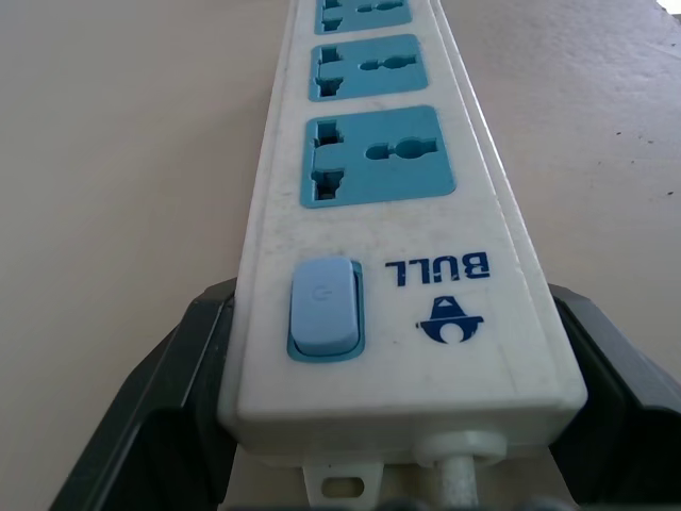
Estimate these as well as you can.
Could you work out the distance between the spot at pixel <477, 391> and the spot at pixel <446, 275>?
a. 2.0 cm
b. 3.2 cm
a.
Compare the depth of the spot at pixel <546, 134> and the spot at pixel <664, 25>. Which is farther?
a. the spot at pixel <664, 25>
b. the spot at pixel <546, 134>
a.
From the camera's viewpoint, is the spot at pixel <420, 437> closer in than the spot at pixel <282, 95>?
a. No
b. Yes
b.
So how far away from us is the spot at pixel <446, 275> in this picture?
a. 4.7 cm
b. 7.3 cm
b.
what is distance between the spot at pixel <282, 95> and the spot at pixel <546, 134>
a. 5.6 cm
b. 3.4 cm
c. 9.1 cm
c.
Judge whether the spot at pixel <482, 227> lies more than 18 cm away from the camera.
a. Yes
b. No
b.
What's the range from the camera to the spot at pixel <477, 391>?
a. 6.2 cm
b. 10.1 cm
a.
